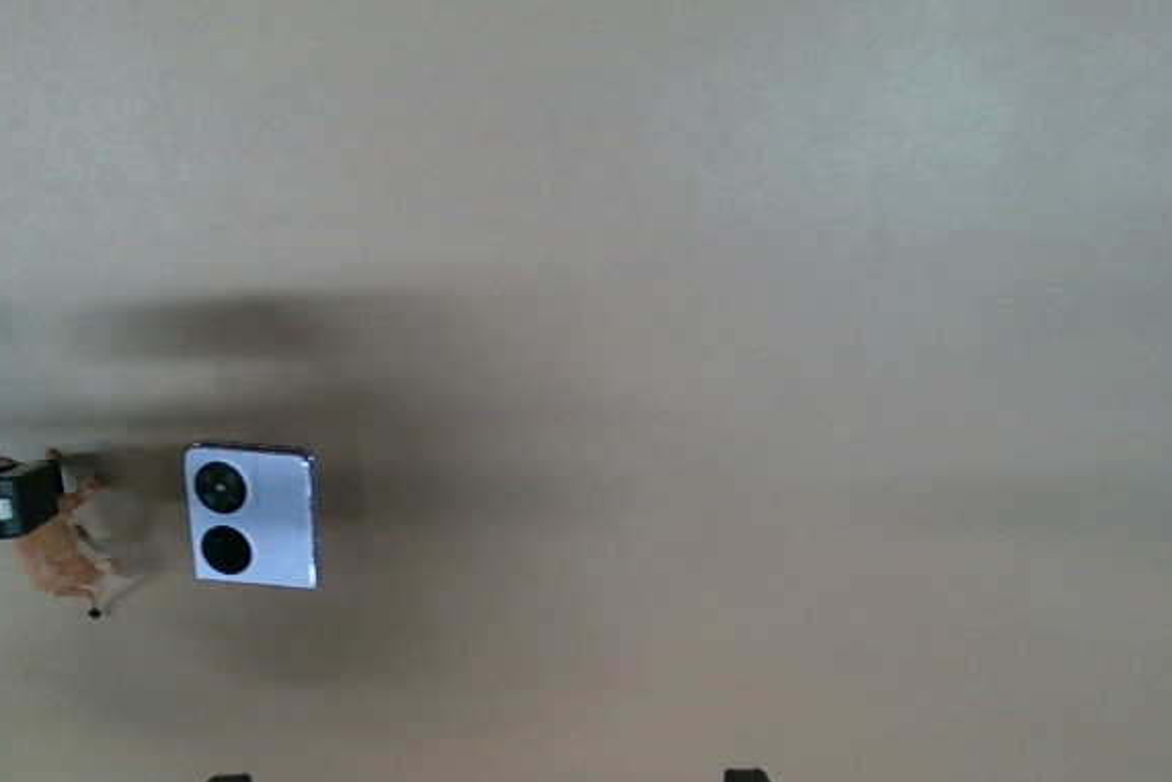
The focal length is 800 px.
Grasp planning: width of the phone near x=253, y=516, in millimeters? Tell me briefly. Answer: The span of the phone near x=253, y=516 from edge to edge is 75 mm.
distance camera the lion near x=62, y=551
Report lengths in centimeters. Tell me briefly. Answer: Seen from the camera, the lion near x=62, y=551 lies at a depth of 46.1 cm.
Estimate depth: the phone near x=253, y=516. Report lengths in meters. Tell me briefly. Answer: Along the camera's viewing axis, the phone near x=253, y=516 is 0.463 m out.
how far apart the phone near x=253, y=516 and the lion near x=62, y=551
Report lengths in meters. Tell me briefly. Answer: The distance separating the phone near x=253, y=516 and the lion near x=62, y=551 is roughly 0.114 m.
